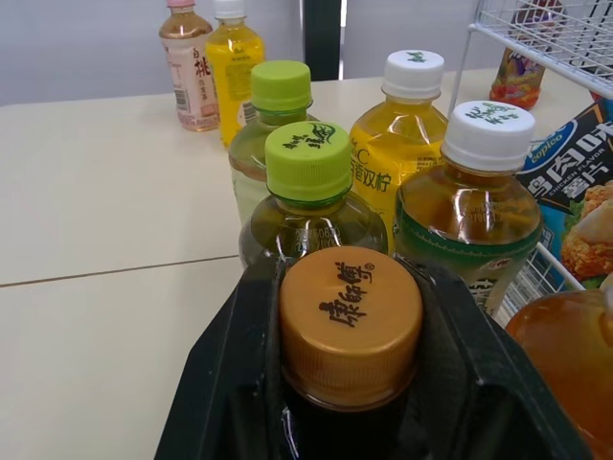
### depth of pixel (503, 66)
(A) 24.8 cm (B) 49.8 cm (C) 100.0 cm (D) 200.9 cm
B

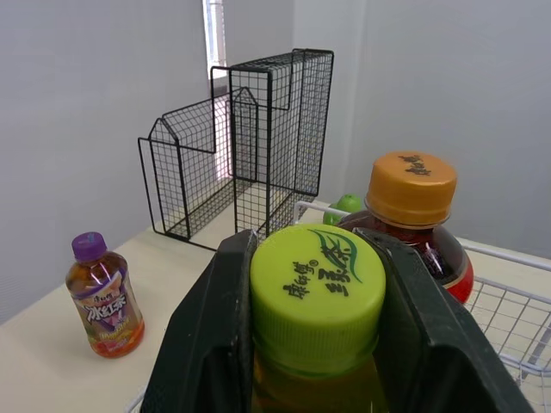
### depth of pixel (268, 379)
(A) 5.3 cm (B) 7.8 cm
B

